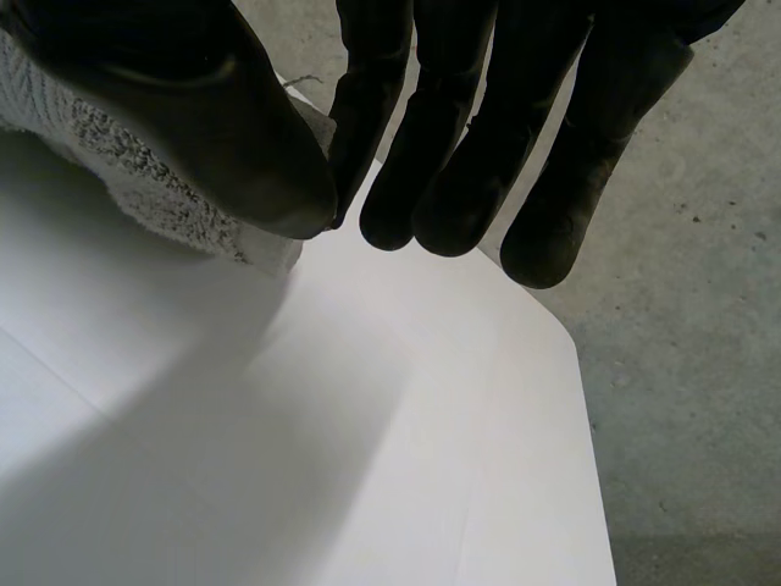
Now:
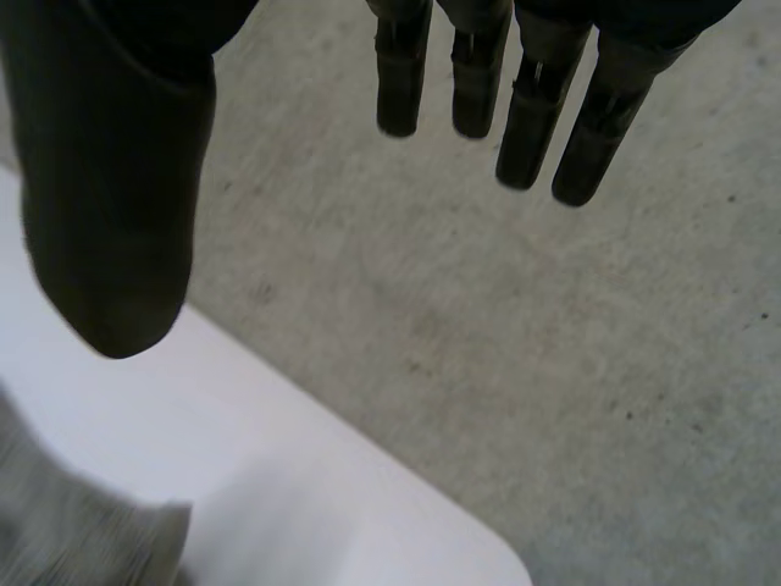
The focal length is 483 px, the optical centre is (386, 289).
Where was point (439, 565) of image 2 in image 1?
[503, 312]
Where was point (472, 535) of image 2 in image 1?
[531, 306]
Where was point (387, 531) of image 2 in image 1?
[463, 279]
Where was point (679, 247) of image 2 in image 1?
out of view
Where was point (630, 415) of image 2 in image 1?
[697, 218]
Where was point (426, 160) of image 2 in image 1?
out of view
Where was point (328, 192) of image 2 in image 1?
out of view
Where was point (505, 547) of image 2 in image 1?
[558, 323]
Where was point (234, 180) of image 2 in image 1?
out of view
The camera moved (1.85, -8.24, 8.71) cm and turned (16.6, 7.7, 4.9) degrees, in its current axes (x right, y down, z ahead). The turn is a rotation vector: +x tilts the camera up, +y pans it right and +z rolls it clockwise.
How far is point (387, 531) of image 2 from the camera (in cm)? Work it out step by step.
Match in image 1: (463, 279)
Lens distortion: small
Without the rotation = (463, 279) rotated by (-16.6, -7.7, -4.9) degrees = (404, 417)
Shift in y = 417 - 531 = -114 px
Pixels from centre = 417 - 289 = 128 px
Depth = (focal length * move down - pixels from centre * move ahead) / shift = (483 * (-8.24) - 128 * 8.71) / (-114) = (-3979.92 - 1114.88) / (-114) = -5094.8 / (-114) = 44.7 cm
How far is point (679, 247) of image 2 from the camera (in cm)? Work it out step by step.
Match in image 1: out of view, so can't triangulate
Estimated depth: about 52.5 cm
